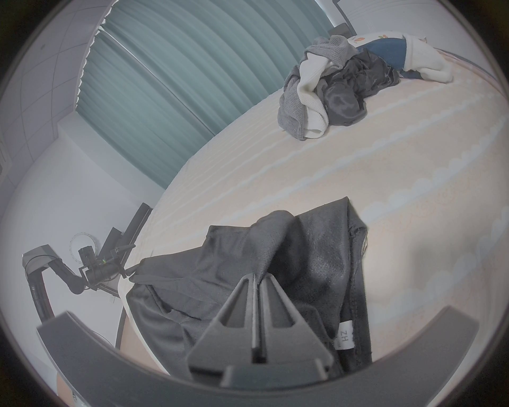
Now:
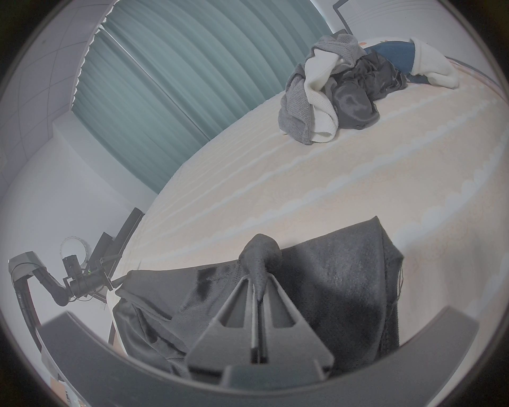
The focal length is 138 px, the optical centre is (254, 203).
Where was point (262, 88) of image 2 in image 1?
[265, 84]
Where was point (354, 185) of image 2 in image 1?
[334, 173]
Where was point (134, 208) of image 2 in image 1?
[142, 203]
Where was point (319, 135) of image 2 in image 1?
[311, 132]
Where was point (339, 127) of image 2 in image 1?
[330, 124]
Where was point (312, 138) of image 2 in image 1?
[306, 135]
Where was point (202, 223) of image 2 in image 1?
[211, 210]
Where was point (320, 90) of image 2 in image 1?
[313, 91]
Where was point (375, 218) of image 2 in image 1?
[345, 197]
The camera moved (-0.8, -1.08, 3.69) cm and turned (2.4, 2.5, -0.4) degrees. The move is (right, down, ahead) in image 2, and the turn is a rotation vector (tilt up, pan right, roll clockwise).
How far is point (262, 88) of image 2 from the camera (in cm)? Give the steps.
In image 1: (265, 84)
Lens distortion: too large to triangulate
Depth by eye ≈ 109.1 cm
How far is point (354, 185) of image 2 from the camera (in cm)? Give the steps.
In image 1: (334, 173)
Lens distortion: too large to triangulate
Depth by eye ≈ 11.5 cm
